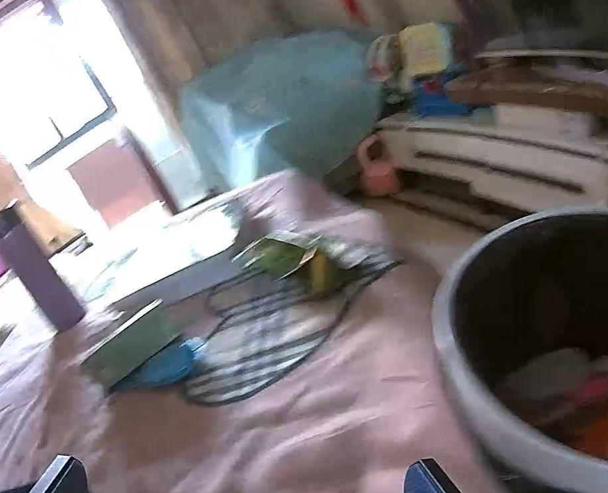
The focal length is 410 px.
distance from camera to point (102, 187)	350 centimeters
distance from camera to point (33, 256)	48 centimeters
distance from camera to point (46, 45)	288 centimeters
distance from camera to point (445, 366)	18 centimeters
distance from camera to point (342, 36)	177 centimeters
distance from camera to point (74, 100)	331 centimeters
